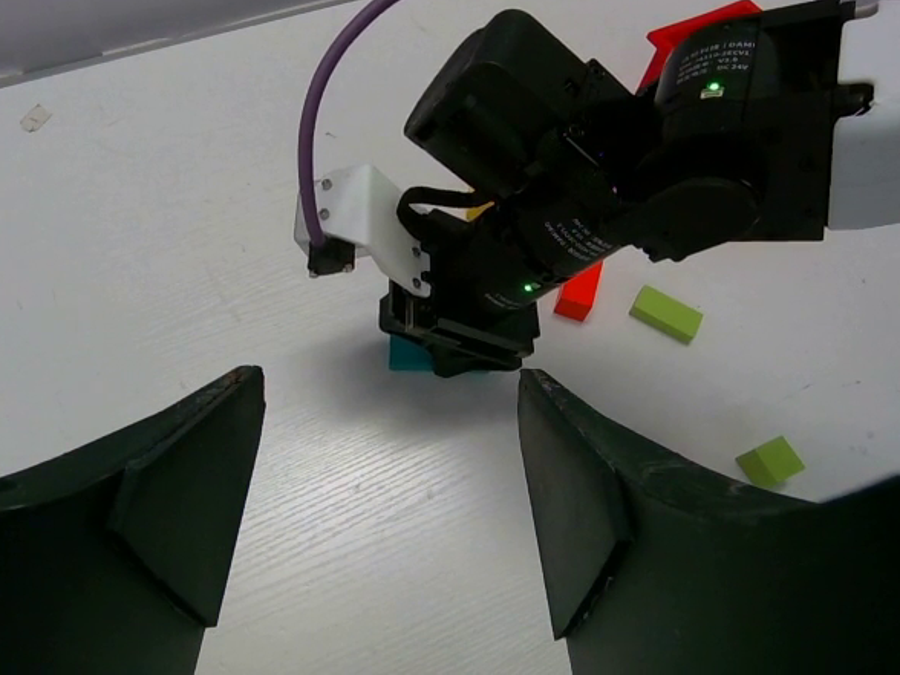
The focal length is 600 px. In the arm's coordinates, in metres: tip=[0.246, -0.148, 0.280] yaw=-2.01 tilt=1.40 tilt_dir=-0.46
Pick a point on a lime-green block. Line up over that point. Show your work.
Lime-green block: pixel (654, 306)
Spot straight below the gripper: (366, 547)
Gap right in the image ~ 0.217 m
Gap up in the image ~ 0.176 m
Image right, in the arm's axes = (cos(yaw), sin(yaw)) = (cos(-2.01), sin(-2.01)) = (-0.425, -0.905)
Image up, in the arm's axes = (-sin(yaw), cos(yaw)) = (0.905, -0.425)
Move = gap right * image right + gap up * image up = 0.217 * (-0.425, -0.905) + 0.176 * (0.905, -0.425) = (0.067, -0.271) m
Target = tip + move = (0.246, -0.148) + (0.067, -0.271) = (0.313, -0.419) m
Distance to move = sqrt(0.067**2 + (-0.271)**2) = 0.279 m
Lined up already (within 0.02 m)? 0.279 >= 0.02, so no
